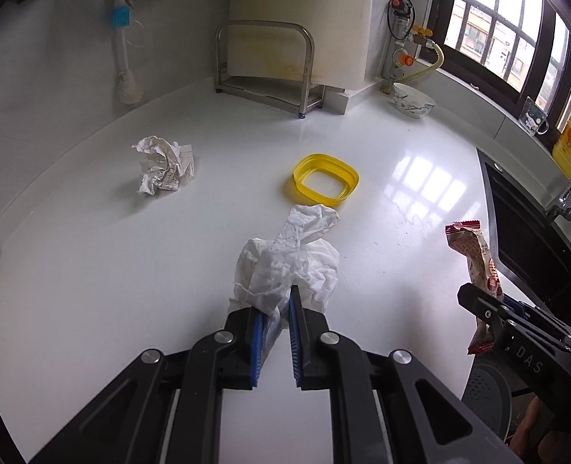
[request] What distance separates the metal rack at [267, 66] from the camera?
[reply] Around 347 mm.
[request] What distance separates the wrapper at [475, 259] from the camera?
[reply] Around 145 mm.
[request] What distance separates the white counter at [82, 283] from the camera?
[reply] Around 169 mm.
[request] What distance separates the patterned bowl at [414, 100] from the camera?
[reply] Around 425 mm.
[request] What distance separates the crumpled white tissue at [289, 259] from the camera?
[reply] Around 104 mm.
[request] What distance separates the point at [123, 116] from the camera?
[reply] Around 296 mm.
